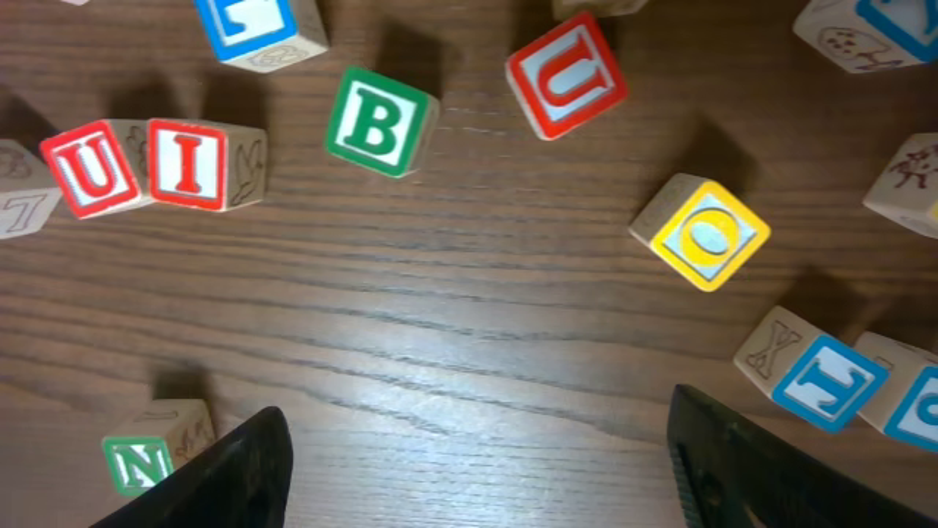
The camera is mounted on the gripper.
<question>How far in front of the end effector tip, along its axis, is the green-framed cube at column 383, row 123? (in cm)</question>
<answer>9.2 cm.</answer>
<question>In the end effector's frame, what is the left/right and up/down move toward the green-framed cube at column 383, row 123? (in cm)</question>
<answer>2.8 cm to the left, 4.7 cm up.</answer>
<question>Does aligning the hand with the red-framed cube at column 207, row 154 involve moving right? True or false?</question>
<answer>False.</answer>
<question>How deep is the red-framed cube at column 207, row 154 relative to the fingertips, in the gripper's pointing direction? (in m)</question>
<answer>0.095 m.</answer>
